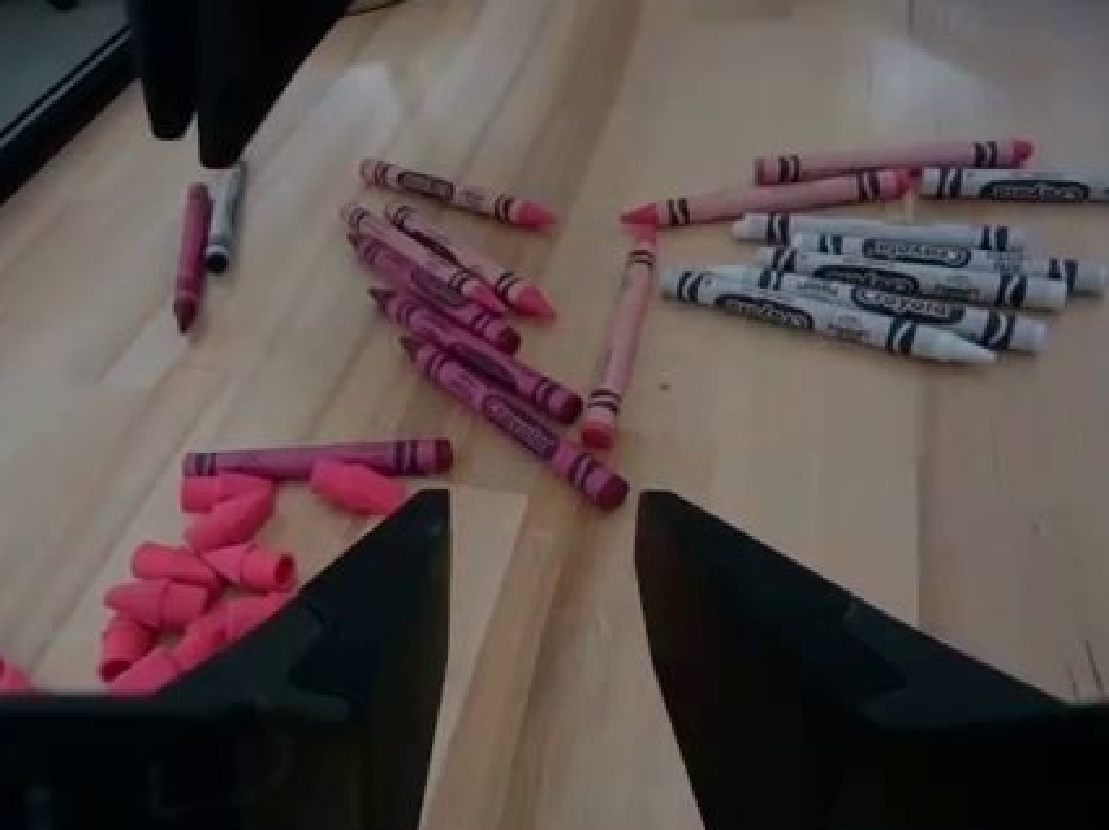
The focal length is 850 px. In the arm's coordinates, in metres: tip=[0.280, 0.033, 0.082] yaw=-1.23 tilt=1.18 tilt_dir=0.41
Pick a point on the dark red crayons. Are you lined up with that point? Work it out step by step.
Dark red crayons: at (467, 339)
Where the gripper would land if lowered straight down: (600, 801)
Offset right in the picture ≈ -0.025 m
Offset up in the picture ≈ 0.133 m
Picture right, in the arm's axes = (cos(yaw), sin(yaw)) = (cos(-1.23), sin(-1.23)) = (0.334, -0.942)
Picture up, in the arm's axes = (-sin(yaw), cos(yaw)) = (0.942, 0.334)
Move = offset right · picture right + offset up · picture up = -0.025 · (0.334, -0.942) + 0.133 · (0.942, 0.334) = (0.117, 0.068) m
Target = tip + move = (0.280, 0.033) + (0.117, 0.068) = (0.397, 0.101) m
Distance to move = √(0.117² + 0.068²) = 0.135 m
Lined up (within 0.02 m)? 0.135 ≥ 0.02, so no
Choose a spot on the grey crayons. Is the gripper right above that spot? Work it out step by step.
Grey crayons: at (886, 277)
Where the gripper would land if lowered straight down: (600, 801)
Offset right in the picture ≈ 0.100 m
Offset up in the picture ≈ 0.134 m
Picture right, in the arm's axes = (cos(yaw), sin(yaw)) = (cos(-1.23), sin(-1.23)) = (0.334, -0.942)
Picture up, in the arm's axes = (-sin(yaw), cos(yaw)) = (0.942, 0.334)
Move = offset right · picture right + offset up · picture up = 0.100 · (0.334, -0.942) + 0.134 · (0.942, 0.334) = (0.160, -0.049) m
Target = tip + move = (0.280, 0.033) + (0.160, -0.049) = (0.440, -0.016) m
Distance to move = √(0.160² + (-0.049)²) = 0.167 m
Lined up (within 0.02 m)? 0.167 ≥ 0.02, so no
